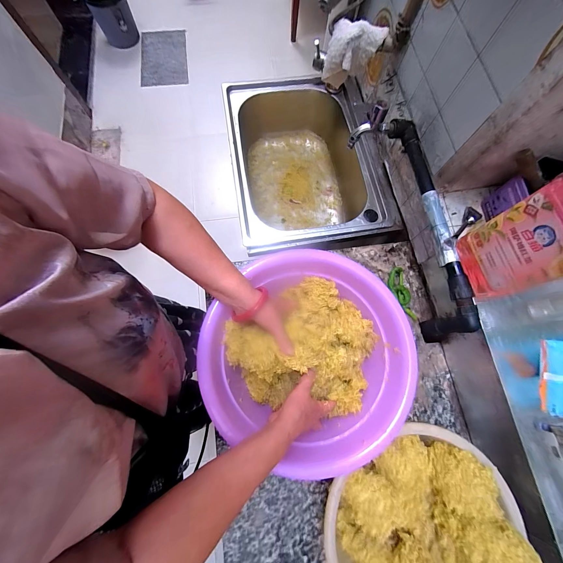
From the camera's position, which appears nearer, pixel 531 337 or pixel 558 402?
pixel 558 402

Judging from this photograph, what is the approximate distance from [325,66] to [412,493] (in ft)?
2.702

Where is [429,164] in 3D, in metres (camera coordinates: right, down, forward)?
(0.291, -0.230, 0.494)

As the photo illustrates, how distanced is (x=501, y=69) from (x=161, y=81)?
6.068ft

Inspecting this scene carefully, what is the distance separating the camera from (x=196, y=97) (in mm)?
1506

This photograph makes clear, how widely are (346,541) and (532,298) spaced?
1.665 feet

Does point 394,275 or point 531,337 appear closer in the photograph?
point 531,337

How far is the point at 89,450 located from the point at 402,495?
0.462 m

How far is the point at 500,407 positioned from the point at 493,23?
1.877 feet

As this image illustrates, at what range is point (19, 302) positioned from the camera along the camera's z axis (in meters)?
0.162

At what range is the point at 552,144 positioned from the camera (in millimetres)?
384

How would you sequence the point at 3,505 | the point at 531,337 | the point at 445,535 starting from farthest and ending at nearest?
the point at 531,337
the point at 445,535
the point at 3,505

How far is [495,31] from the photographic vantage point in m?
0.338

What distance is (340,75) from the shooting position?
1.824 ft

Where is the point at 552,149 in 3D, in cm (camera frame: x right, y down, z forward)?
(42.3, -20.7, 39.3)

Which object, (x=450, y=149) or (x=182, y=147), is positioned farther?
(x=182, y=147)

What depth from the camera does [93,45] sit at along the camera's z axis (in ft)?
4.959

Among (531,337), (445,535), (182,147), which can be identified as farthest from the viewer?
(182,147)

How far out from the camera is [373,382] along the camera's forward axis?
0.635m

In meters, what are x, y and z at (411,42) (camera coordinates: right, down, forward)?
(0.253, -0.468, 0.493)

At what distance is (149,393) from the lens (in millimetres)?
291

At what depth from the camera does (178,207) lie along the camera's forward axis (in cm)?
36.0

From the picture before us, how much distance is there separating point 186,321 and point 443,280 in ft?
1.853
